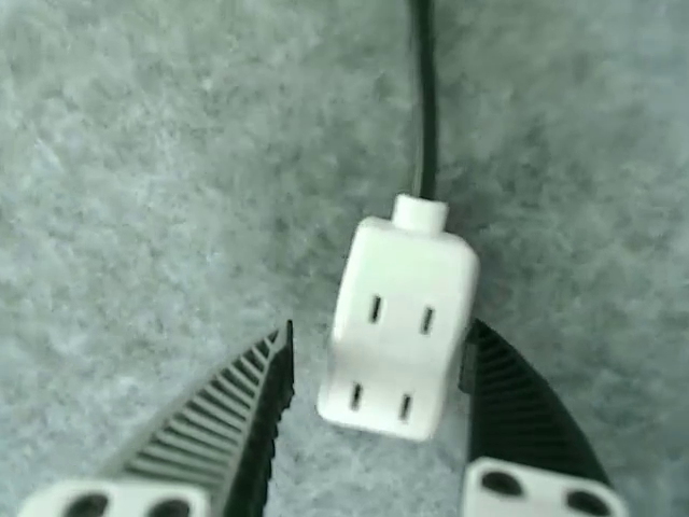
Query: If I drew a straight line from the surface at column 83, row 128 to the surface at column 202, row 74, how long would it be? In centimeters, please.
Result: 3.8
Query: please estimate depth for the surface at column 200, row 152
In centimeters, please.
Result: 14.0
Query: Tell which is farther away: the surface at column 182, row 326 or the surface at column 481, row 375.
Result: surface at column 182, row 326
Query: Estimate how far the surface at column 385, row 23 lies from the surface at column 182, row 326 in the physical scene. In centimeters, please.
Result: 10.7
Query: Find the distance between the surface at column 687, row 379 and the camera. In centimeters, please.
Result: 14.9
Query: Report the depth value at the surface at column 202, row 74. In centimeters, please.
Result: 13.4
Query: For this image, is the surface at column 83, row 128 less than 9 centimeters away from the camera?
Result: no
